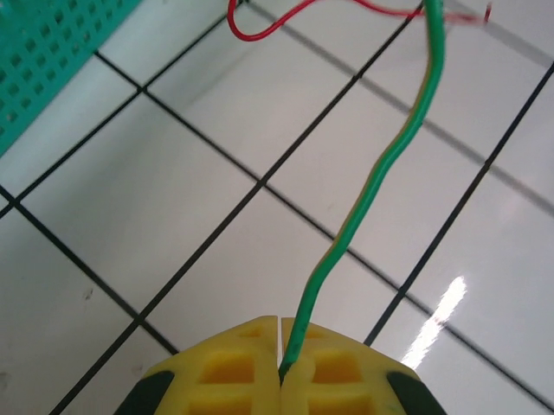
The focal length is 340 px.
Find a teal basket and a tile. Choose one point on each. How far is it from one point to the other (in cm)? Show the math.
Teal basket: at (48, 36), depth ≈ 17.8 cm
Tile: at (141, 196), depth ≈ 19.7 cm
Offset across the image ≈ 9.3 cm
Depth offset = 19.7 - 17.8 = 1.9 cm
Total distance = √(offset across the image² + depth offset²) = √(9.3² + 1.9²) = 9.5 cm
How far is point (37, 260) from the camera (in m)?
0.184
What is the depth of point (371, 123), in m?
0.218
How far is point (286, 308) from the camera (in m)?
0.183
